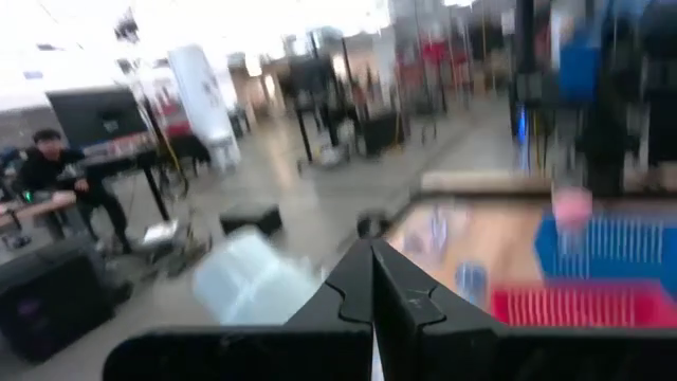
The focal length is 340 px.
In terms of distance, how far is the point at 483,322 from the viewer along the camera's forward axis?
58 millimetres

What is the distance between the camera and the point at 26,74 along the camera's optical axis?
379.9cm

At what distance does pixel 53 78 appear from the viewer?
13.005ft

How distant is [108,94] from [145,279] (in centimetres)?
154.3

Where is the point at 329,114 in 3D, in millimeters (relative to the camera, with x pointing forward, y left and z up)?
(4469, 157, 1026)

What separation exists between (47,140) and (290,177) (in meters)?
2.637

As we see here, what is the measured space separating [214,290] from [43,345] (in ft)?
8.255

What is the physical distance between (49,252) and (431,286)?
9.684 feet

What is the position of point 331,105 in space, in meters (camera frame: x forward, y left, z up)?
(4.337, 0.126, 1.117)

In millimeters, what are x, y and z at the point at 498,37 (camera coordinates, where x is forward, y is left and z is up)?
(4647, -2149, 2133)

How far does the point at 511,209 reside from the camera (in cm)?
68.2

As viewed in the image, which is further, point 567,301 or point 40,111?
point 40,111

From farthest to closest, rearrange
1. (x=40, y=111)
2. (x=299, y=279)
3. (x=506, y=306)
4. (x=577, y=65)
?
(x=40, y=111)
(x=577, y=65)
(x=506, y=306)
(x=299, y=279)

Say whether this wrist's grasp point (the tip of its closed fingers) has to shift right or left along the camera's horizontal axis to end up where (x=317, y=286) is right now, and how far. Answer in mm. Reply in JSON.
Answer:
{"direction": "left", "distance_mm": 35}

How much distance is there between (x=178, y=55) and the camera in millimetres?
4574

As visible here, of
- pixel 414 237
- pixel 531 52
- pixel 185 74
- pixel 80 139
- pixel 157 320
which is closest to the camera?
pixel 414 237

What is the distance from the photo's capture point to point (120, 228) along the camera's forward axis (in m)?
3.009

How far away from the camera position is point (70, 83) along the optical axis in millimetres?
4078

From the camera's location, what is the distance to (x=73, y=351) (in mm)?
2082

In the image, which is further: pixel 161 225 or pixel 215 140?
pixel 215 140

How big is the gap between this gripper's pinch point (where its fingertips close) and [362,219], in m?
0.632

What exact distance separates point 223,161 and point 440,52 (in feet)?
11.565

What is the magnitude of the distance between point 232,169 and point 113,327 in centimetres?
332.5

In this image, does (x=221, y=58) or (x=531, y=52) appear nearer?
(x=531, y=52)

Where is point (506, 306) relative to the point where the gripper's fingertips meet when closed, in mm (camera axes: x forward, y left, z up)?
(276, -176, -109)

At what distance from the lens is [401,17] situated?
470.1cm

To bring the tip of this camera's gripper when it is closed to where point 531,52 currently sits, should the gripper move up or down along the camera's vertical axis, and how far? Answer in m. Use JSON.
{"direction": "up", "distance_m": 0.447}
